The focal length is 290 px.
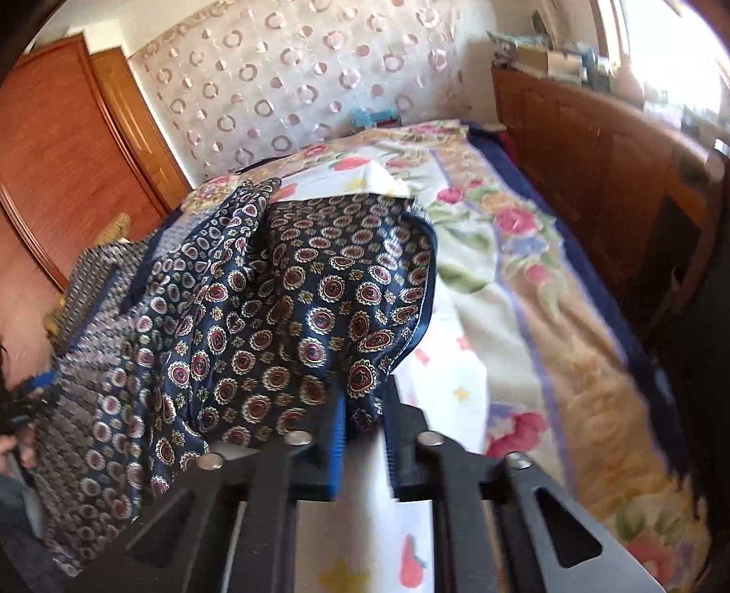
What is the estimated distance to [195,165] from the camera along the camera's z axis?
188.5 centimetres

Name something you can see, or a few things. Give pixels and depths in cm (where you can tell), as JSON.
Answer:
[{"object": "wooden wardrobe", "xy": [62, 158]}, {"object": "floral bedsheet", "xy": [482, 283], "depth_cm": 52.4}, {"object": "long wooden cabinet", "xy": [598, 158]}]

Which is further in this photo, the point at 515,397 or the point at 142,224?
the point at 142,224

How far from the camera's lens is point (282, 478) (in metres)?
0.058

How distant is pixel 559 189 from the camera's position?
1.139 meters

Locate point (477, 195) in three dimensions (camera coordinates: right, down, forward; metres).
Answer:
(0.313, -0.284, 0.733)

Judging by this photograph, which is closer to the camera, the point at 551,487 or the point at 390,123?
the point at 551,487

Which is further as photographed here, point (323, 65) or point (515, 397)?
point (323, 65)

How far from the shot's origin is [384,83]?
153.2 centimetres

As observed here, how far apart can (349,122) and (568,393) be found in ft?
6.578

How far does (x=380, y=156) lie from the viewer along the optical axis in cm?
104.9

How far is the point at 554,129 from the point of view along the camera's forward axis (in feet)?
3.224

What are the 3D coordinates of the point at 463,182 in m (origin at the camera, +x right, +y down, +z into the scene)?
(0.295, -0.345, 0.791)

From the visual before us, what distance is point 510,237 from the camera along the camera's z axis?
60.0 centimetres

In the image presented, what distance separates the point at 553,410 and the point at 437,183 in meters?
0.709

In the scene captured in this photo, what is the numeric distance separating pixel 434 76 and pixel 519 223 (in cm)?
151.4

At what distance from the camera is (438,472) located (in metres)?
0.062

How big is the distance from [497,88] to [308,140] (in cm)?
137.1
